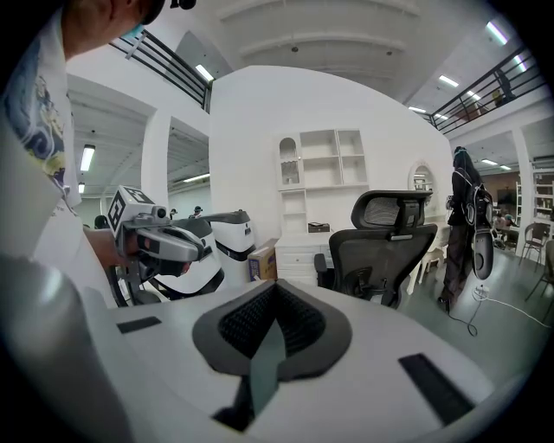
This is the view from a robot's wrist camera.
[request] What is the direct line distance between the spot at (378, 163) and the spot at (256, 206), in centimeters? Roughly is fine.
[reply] 162 cm
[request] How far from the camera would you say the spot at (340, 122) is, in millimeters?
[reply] 1297 mm
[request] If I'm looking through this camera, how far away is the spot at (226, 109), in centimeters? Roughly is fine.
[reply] 164 cm
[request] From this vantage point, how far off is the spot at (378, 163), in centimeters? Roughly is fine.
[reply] 128 cm
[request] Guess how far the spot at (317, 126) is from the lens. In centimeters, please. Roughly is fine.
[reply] 137 cm
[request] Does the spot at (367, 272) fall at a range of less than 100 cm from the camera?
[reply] yes
